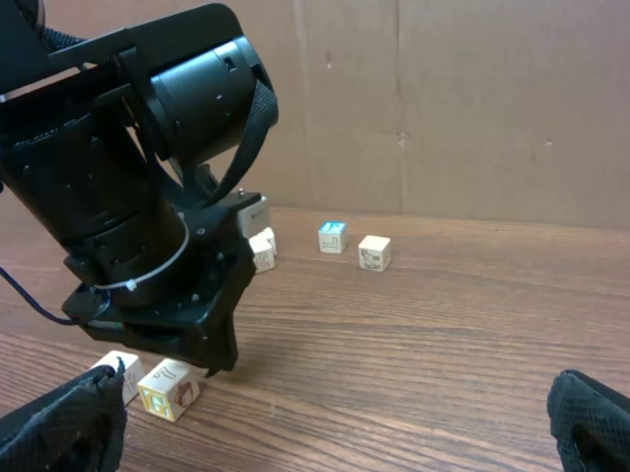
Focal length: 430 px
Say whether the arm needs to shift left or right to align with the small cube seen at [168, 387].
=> left
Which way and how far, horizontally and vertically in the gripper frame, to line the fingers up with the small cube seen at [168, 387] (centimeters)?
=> left by 13.4 cm / down by 16.4 cm
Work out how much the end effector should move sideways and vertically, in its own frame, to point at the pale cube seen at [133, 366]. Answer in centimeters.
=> left by 17.5 cm / down by 17.0 cm
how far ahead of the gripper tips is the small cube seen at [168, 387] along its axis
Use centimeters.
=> roughly 16.7 cm
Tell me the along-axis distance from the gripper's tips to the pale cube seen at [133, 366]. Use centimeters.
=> roughly 19.6 cm
